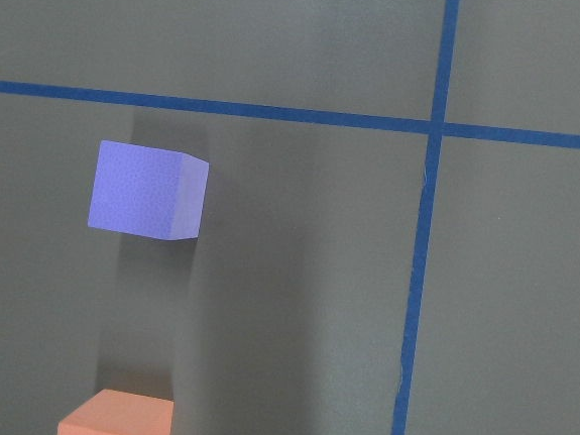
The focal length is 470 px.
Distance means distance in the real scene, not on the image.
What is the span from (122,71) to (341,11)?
0.602 ft

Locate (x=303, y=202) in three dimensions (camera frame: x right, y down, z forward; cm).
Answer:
(1.0, -1.2, 36.6)

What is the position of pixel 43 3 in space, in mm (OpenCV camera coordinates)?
(-207, -180, 387)

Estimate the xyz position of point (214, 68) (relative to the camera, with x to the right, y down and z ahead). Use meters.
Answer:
(-0.061, -0.120, 0.372)

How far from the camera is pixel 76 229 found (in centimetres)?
38.6

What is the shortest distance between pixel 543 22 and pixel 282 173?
0.225m

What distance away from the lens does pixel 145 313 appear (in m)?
0.380

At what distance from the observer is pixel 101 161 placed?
1.050ft

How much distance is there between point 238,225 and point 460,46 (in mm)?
219

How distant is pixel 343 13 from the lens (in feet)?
1.184

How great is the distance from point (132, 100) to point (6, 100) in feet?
0.368

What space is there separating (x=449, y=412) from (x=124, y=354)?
260 millimetres

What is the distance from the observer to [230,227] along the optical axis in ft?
1.222

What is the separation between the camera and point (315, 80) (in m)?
0.364

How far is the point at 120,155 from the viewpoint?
31.8 centimetres

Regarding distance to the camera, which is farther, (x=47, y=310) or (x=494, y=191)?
(x=47, y=310)

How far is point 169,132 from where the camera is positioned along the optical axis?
1.236ft

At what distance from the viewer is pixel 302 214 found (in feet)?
1.202

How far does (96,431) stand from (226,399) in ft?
0.321

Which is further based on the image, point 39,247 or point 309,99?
point 39,247
